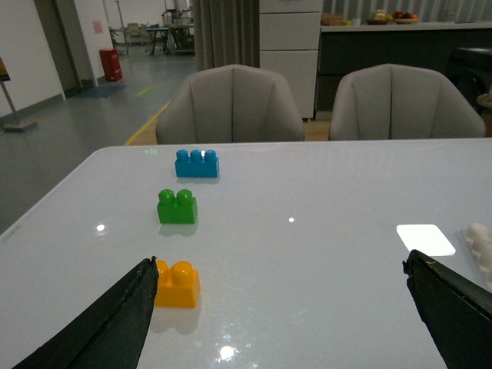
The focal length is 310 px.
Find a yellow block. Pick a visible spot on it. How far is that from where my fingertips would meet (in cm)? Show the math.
Where the fingertips would meet: at (272, 253), depth: about 10.2 cm
Yellow block: at (177, 284), depth: about 37.3 cm
Forward = object depth - fingertip depth = 37.3 - 10.2 = 27.1 cm
Right of the fingertips: about -9.2 cm
Down from the fingertips: about 9.4 cm
Straight-line distance = sqrt(forward^2 + right^2 + down^2) = sqrt(27.1^2 + (-9.2)^2 + 9.4^2) = 30.1 cm
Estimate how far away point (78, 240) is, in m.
0.53
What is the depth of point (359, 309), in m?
0.38
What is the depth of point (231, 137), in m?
1.06
